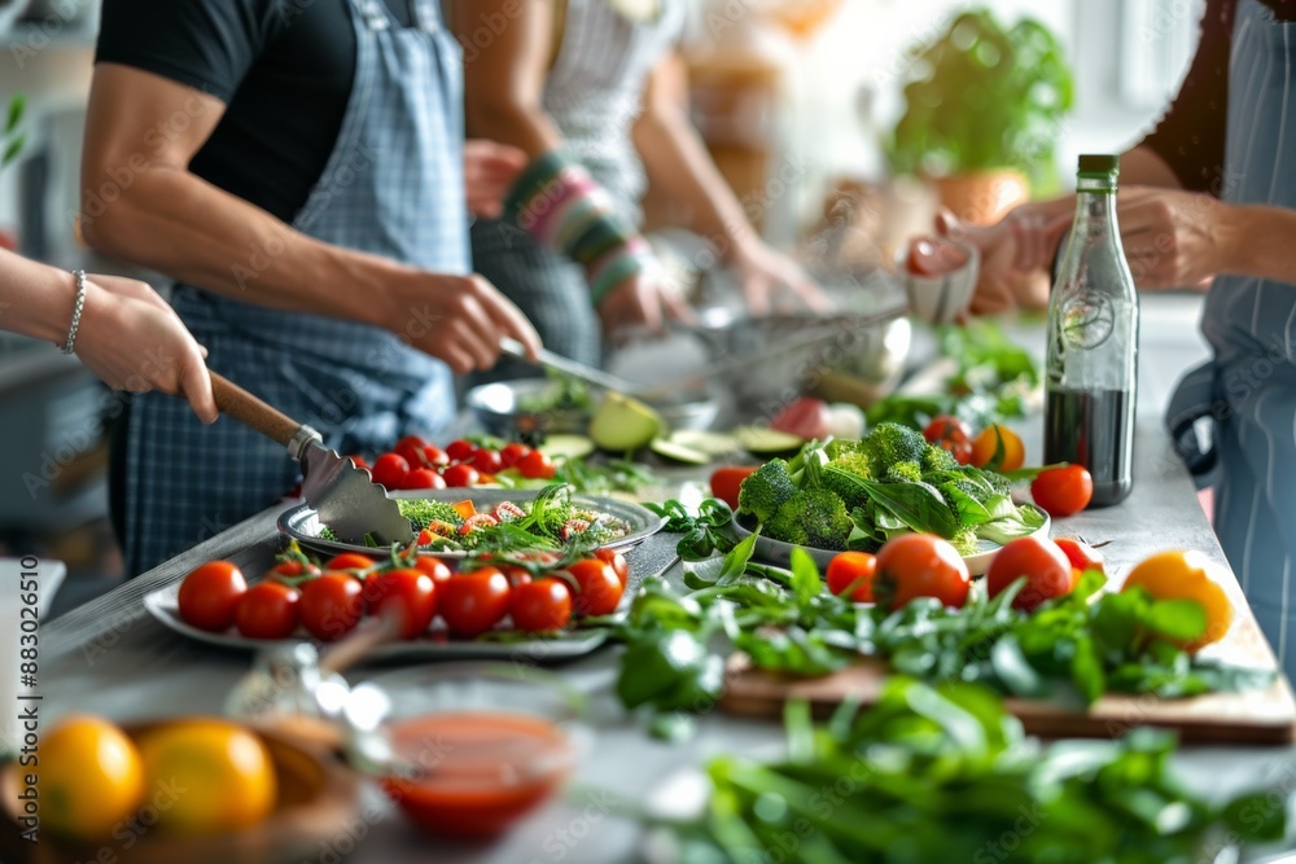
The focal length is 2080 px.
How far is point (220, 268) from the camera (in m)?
1.807
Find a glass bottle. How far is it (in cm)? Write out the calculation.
Pixel: (1094, 342)
Edge pixels: (1091, 505), (1094, 156)
Apparent span = √((1094 - 1091)² + (505 - 156)²) = 349 px
Real span ≈ 27.7 cm
Depth = focal length × real span / apparent span = 2080 × 27.7 / 349 = 165.1 cm
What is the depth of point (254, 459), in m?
1.953
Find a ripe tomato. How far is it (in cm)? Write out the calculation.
Pixel: (920, 571)
Edge pixels: (878, 568), (970, 578)
Apparent span = √((970 - 878)² + (578 - 568)²) = 93 px
Real span ≈ 6.0 cm
Depth = focal length × real span / apparent span = 2080 × 6.0 / 93 = 134.2 cm
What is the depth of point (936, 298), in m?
1.953
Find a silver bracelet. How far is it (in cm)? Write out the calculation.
Pixel: (75, 311)
Edge pixels: (69, 352), (82, 270)
Apparent span = √((82 - 69)² + (352 - 270)²) = 83 px
Real span ≈ 6.1 cm
Depth = focal length × real span / apparent span = 2080 × 6.1 / 83 = 152.9 cm
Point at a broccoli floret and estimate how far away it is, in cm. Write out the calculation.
Pixel: (813, 520)
Edge pixels: (770, 521), (853, 523)
Apparent span = √((853 - 770)² + (523 - 521)²) = 83 px
Real span ≈ 6.0 cm
Depth = focal length × real span / apparent span = 2080 × 6.0 / 83 = 150.4 cm
